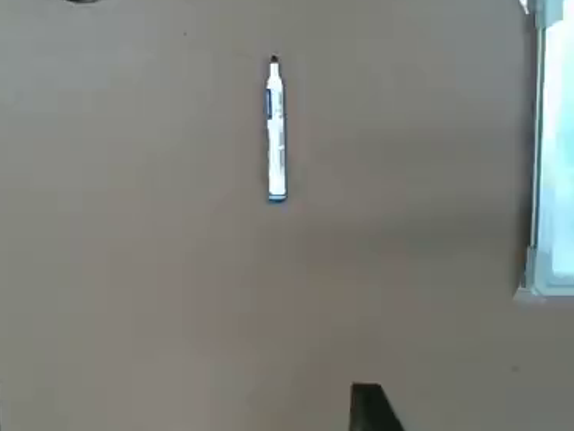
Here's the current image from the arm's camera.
Judging by the wrist camera, the tool tip reaches alignment with the marker at 274,86 by moving up.
Measured left/right from the fingertips, the marker at 274,86 sits 6.1 centimeters right.
Along the gripper's pointing direction, the marker at 274,86 lies ahead of the fingertips by 42.0 centimeters.
